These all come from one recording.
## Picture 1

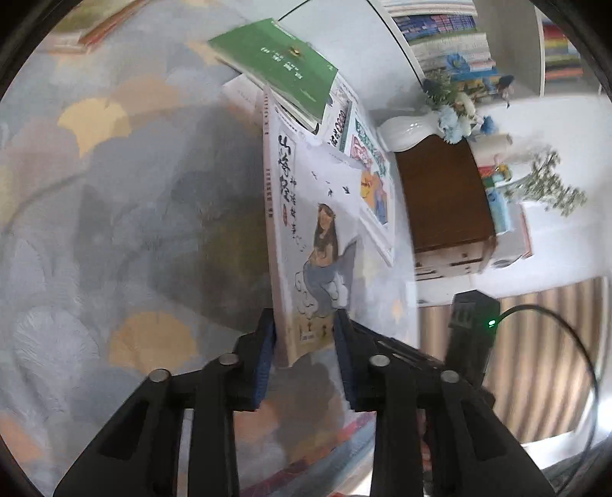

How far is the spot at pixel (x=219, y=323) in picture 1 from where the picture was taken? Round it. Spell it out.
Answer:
Fourteen centimetres
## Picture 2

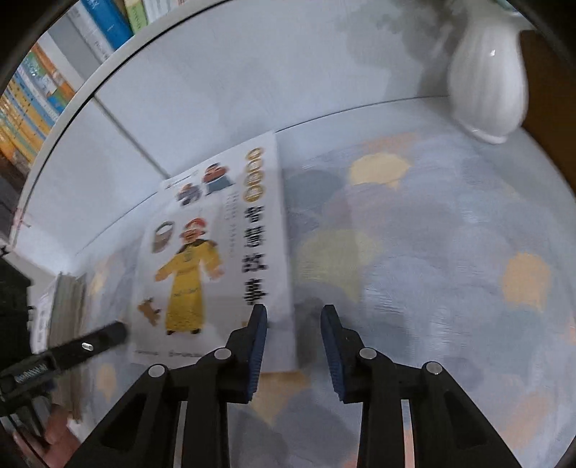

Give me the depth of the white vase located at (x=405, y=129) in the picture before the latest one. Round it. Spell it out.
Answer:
Forty-seven centimetres
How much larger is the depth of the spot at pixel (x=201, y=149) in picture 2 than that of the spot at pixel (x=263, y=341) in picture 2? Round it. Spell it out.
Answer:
Thirteen centimetres
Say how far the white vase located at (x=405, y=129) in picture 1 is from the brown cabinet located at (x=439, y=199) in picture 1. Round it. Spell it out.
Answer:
Twenty centimetres
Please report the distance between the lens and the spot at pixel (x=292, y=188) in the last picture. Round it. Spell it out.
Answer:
Seventeen centimetres
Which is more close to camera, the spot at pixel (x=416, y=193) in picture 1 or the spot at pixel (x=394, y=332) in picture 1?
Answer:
The spot at pixel (x=394, y=332) in picture 1
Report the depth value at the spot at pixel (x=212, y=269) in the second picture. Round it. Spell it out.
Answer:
Sixteen centimetres
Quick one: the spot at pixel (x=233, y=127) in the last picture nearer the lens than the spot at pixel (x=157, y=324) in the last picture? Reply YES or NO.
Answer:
NO
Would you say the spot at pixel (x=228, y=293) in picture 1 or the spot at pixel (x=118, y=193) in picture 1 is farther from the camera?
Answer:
The spot at pixel (x=228, y=293) in picture 1
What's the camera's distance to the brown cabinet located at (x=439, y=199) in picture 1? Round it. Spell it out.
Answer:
Fifty-three centimetres
